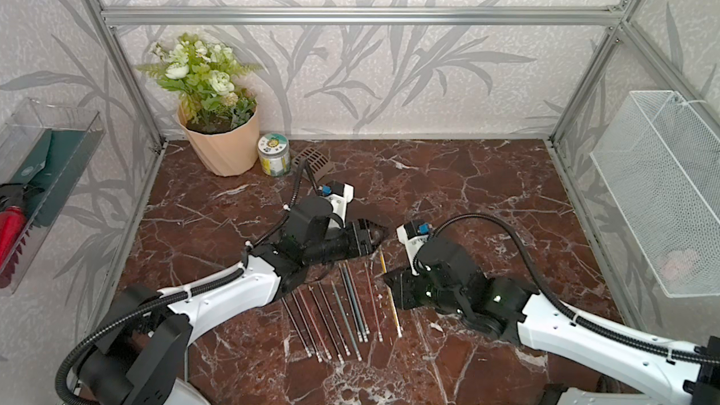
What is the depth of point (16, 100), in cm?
74.1
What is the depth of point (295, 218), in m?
0.657
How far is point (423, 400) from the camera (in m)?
0.794
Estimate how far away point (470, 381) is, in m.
0.819
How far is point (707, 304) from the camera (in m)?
0.777
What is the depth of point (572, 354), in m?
0.514
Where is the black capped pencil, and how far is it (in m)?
(326, 324), 0.880 m
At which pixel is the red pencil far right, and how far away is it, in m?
(369, 278), 0.948 m
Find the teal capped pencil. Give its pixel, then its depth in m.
(340, 302), 0.911 m
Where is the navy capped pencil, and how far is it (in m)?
(360, 337), 0.862 m
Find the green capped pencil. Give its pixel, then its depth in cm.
(348, 272), 95.3 cm
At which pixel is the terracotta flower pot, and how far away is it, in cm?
(232, 153), 104.4 cm
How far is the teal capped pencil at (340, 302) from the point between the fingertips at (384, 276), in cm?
16.0
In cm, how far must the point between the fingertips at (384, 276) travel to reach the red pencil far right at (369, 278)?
15.1
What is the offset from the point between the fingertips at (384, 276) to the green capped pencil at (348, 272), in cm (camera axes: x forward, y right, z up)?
15.0, -6.7, -2.8
